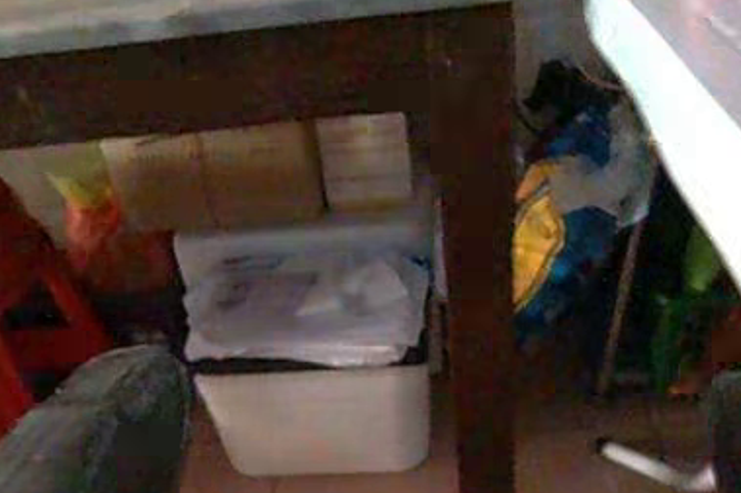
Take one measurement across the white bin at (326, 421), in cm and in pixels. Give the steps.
Actual size: about 28.8 cm
Opposite edges: (218, 427), (429, 416)
Apparent size = sqrt((429 - 218)^2 + (427 - 416)^2) = 211 px
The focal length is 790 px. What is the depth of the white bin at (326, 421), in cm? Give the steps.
Distance = focal length * actual size / apparent size = 790 * 28.8 / 211 = 107.8 cm
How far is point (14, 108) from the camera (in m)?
0.591
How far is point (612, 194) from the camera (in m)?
0.861
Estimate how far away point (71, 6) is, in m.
0.572
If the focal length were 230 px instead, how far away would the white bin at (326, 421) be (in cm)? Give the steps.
Distance = focal length * actual size / apparent size = 230 * 28.8 / 211 = 31.4 cm
